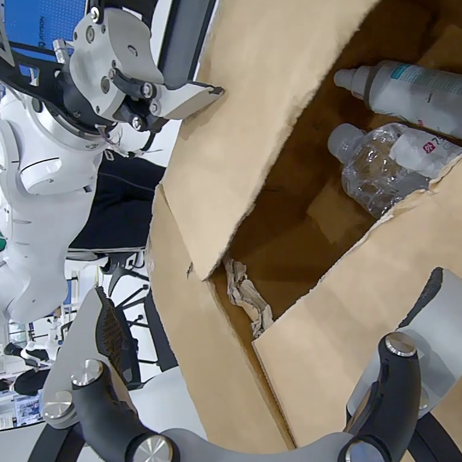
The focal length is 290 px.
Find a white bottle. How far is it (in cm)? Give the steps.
Location: (423, 98)
Opposite edges: (409, 122), (424, 66)
Span in the image = √((424 − 409)² + (122 − 66)²) = 58 px
Physical span ≈ 4.0 cm
Distance from the camera = focal length × physical span / span in the image = 290 × 4.0 / 58 = 20.0 cm
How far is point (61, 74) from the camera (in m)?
0.221
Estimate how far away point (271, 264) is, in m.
0.274
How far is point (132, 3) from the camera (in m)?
0.204
